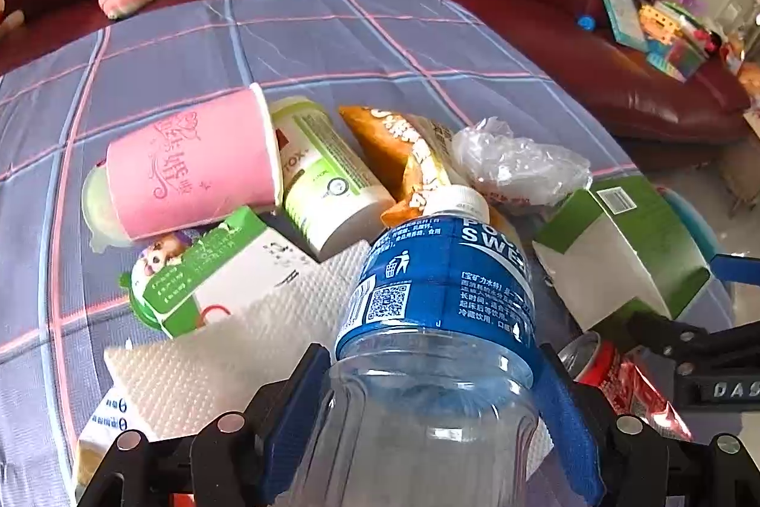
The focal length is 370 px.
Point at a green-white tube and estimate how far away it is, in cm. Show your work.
Position in the image: (325, 175)
Edge pixels: (283, 202), (352, 148)
Apparent span = sqrt((352 - 283)**2 + (202 - 148)**2) = 88 px
Physical span ~ 4.6 cm
Depth = focal length * physical span / apparent span = 370 * 4.6 / 88 = 19.3 cm
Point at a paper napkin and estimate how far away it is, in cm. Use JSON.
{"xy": [228, 350], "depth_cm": 12.7}
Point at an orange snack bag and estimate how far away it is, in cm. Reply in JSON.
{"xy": [403, 145], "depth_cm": 19.4}
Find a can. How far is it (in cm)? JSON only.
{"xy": [621, 374], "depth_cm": 16.3}
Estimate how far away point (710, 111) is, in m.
1.134
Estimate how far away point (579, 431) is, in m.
0.071
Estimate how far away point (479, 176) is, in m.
0.194
